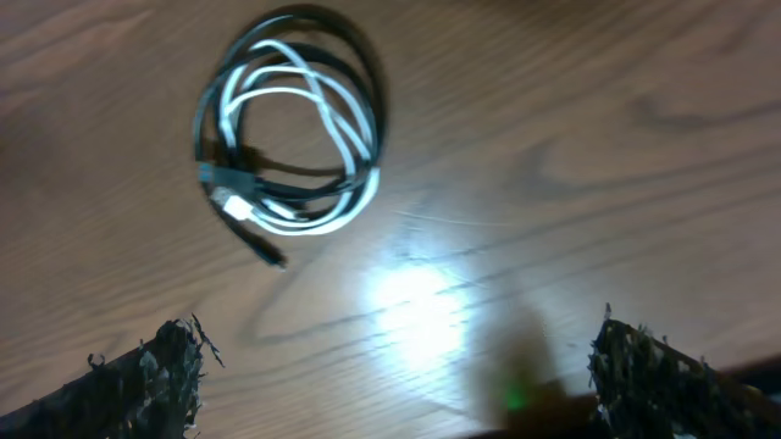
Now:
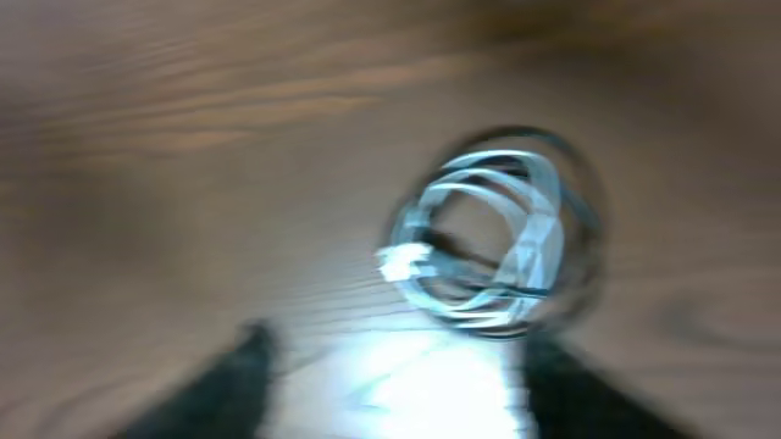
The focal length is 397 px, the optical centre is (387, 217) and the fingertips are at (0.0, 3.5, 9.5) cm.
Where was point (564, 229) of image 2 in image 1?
[357, 100]
